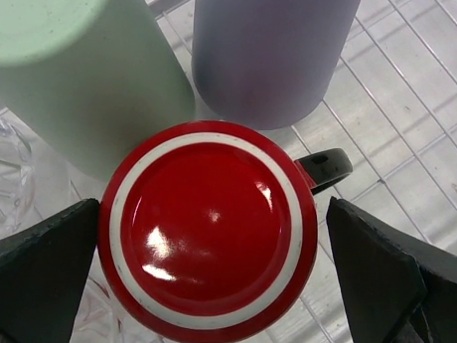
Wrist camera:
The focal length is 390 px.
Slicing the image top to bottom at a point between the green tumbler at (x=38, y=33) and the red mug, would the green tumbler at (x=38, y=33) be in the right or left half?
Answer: Left
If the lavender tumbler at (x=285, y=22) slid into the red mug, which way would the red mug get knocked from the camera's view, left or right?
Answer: Left
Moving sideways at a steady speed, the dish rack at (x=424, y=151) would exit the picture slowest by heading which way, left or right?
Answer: Left
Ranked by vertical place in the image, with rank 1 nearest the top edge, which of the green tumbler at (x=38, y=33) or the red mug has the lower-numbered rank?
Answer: The green tumbler
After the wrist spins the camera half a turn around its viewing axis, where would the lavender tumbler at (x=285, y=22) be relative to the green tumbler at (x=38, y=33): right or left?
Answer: Left
